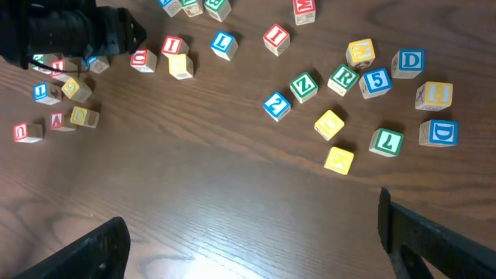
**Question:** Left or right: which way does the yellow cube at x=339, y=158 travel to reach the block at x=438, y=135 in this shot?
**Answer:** right

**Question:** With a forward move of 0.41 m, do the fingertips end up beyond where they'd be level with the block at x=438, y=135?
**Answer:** yes

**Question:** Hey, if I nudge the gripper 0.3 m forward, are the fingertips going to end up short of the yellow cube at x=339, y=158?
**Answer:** no

